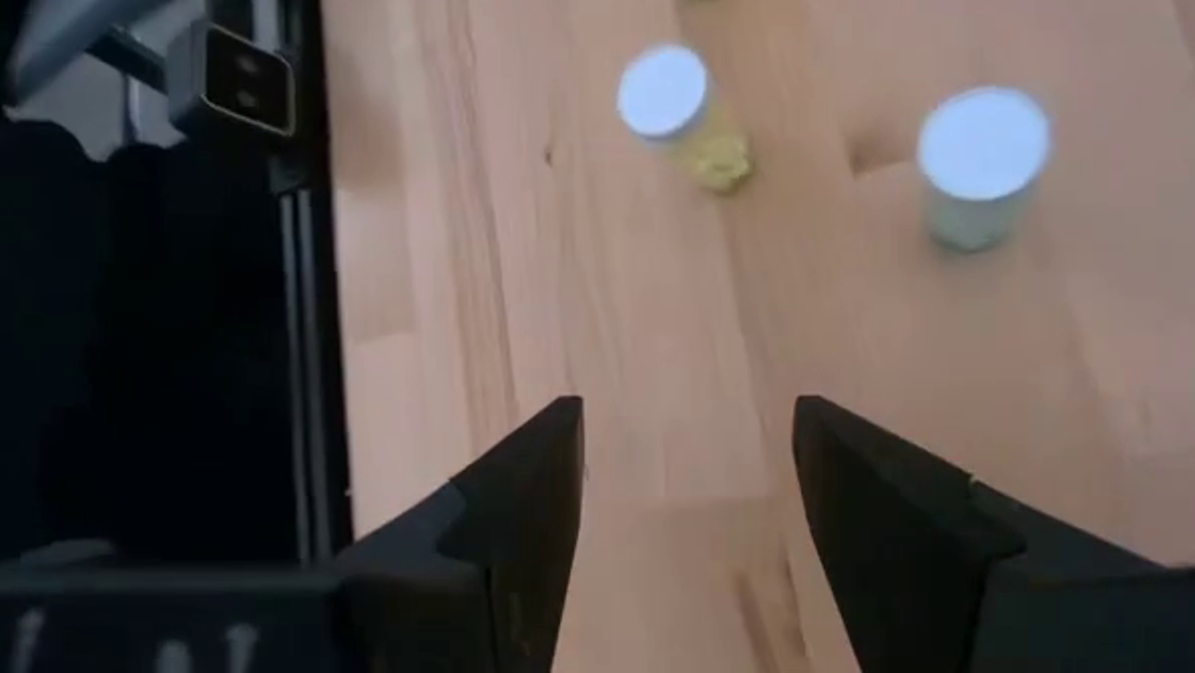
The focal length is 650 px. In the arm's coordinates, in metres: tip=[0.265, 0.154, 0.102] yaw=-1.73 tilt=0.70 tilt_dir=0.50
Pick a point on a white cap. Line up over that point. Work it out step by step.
White cap: at (985, 133)
Where the gripper would land: (828, 425)
Error right in the picture ≈ 0.047 m
Error up in the picture ≈ 0.060 m
Picture right, in the arm's axes = (cos(yaw), sin(yaw)) = (cos(-1.73), sin(-1.73)) = (-0.159, -0.987)
Picture up, in the arm's axes = (-sin(yaw), cos(yaw)) = (0.987, -0.159)
Move = error right × picture right + error up × picture up = 0.047 × (-0.159, -0.987) + 0.060 × (0.987, -0.159) = (0.052, -0.056) m
Goal = tip + move = (0.265, 0.154) + (0.052, -0.056) = (0.317, 0.098) m
Length of the move = √(0.052² + (-0.056)²) = 0.076 m
Already lined up (within 0.02 m)? 0.076 ≥ 0.02, so no
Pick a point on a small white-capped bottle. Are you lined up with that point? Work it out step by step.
Small white-capped bottle: at (675, 117)
Where the gripper would land: (828, 425)
Error right in the picture ≈ -0.023 m
Error up in the picture ≈ 0.078 m
Picture right, in the arm's axes = (cos(yaw), sin(yaw)) = (cos(-1.73), sin(-1.73)) = (-0.159, -0.987)
Picture up, in the arm's axes = (-sin(yaw), cos(yaw)) = (0.987, -0.159)
Move = error right × picture right + error up × picture up = -0.023 × (-0.159, -0.987) + 0.078 × (0.987, -0.159) = (0.081, 0.010) m
Goal = tip + move = (0.265, 0.154) + (0.081, 0.010) = (0.346, 0.164) m
Length of the move = √(0.081² + 0.010²) = 0.082 m
Lined up (within 0.02 m)? 0.082 ≥ 0.02, so no
